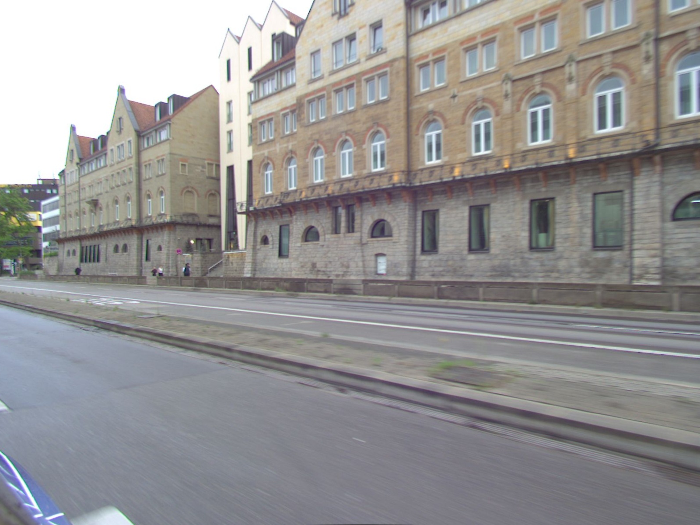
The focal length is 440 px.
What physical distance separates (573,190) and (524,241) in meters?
2.94

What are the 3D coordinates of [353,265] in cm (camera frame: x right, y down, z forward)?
(22, 19, 2618)

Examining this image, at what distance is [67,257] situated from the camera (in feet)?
222

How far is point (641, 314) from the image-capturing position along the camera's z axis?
1301 cm

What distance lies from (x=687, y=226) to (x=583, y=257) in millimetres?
3698

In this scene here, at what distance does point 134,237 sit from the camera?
1944 inches

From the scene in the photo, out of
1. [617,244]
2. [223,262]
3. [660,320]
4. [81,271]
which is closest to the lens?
[660,320]

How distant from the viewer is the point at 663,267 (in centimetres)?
1607

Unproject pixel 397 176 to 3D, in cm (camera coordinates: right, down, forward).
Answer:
(272, -466, 2434)

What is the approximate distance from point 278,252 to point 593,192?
2133 centimetres

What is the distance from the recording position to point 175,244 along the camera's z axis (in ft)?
147

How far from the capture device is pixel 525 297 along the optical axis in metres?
16.0

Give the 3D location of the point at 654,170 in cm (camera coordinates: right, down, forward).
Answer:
(1169, -342, 1634)

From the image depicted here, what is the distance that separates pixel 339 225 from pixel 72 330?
59.5 ft

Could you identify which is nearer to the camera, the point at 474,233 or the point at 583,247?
the point at 583,247

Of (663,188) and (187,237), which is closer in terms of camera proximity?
(663,188)

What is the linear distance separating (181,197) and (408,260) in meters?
30.8

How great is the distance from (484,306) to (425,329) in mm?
6469

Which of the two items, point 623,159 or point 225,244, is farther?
point 225,244

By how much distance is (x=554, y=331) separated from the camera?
34.3ft

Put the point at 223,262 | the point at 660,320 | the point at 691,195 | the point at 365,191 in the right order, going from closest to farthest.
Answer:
the point at 660,320 < the point at 691,195 < the point at 365,191 < the point at 223,262

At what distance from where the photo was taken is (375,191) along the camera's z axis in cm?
2541

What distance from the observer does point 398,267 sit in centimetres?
2401
